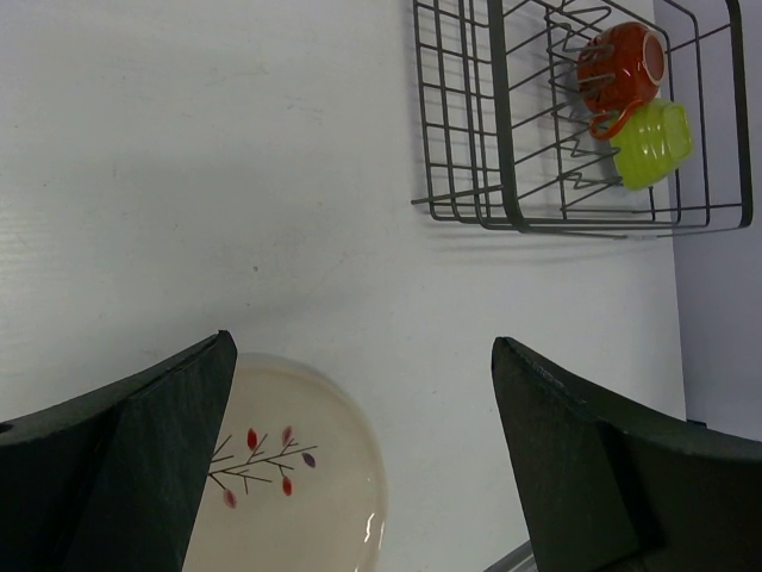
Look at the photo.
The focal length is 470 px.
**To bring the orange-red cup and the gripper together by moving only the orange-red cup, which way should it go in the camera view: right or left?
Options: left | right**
left

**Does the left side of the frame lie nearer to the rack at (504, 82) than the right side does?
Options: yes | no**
no

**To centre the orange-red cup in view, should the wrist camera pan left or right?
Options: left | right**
right

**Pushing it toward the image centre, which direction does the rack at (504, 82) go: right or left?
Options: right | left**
left

